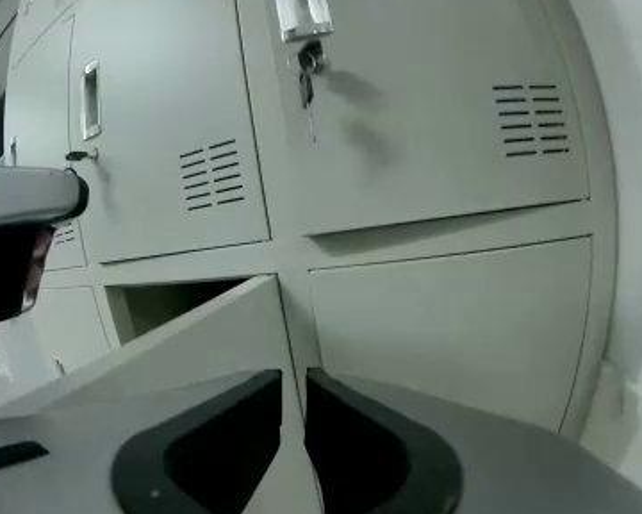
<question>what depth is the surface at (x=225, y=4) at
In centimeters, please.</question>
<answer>around 19.7 cm</answer>
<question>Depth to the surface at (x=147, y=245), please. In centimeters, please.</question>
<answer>around 26.7 cm</answer>
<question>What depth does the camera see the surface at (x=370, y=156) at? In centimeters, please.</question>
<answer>around 19.7 cm</answer>
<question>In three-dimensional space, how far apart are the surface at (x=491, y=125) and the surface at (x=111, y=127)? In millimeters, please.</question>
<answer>around 396 mm</answer>
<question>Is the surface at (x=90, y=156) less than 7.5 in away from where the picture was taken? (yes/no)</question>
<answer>no</answer>
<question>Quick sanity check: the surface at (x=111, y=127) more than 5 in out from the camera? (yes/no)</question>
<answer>yes</answer>
